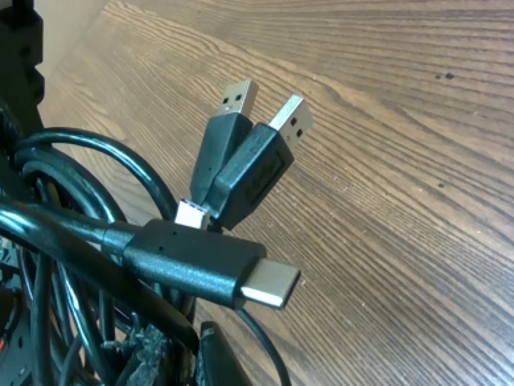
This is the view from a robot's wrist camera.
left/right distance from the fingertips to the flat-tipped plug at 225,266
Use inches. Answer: Right 0.3 inches.
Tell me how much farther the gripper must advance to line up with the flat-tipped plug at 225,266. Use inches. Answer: ~0.3 inches.
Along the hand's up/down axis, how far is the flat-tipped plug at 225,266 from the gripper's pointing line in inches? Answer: Up 0.6 inches.
